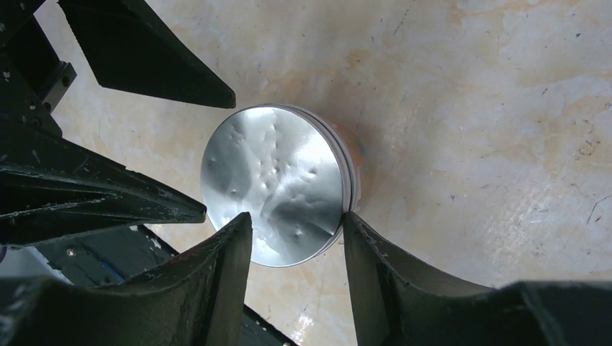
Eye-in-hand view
**Question:** Estimate the camera's range to the spot at column 102, row 50. (in cm)
**Answer:** 15.8

**Question:** Which one's further back, the spot at column 294, row 301 or the spot at column 58, row 81?
**Answer:** spot at column 294, row 301

**Question:** What's the as-the-crow-flies distance from the spot at column 426, row 223 to the spot at column 501, row 200, in cm?
**Answer:** 4.3

**Question:** Which has the larger distance to the camera, the spot at column 154, row 148 or the spot at column 401, row 325?
**Answer:** spot at column 154, row 148

**Question:** How far is the spot at column 102, row 50 located from the spot at column 294, row 301, in cm?
**Answer:** 20.4

**Question:** The spot at column 401, row 325 from the spot at column 154, row 148, distance, in cm?
**Answer:** 27.7

**Question:** camera to the spot at column 501, row 200 distance pls
(in cm)
**Answer:** 17.5

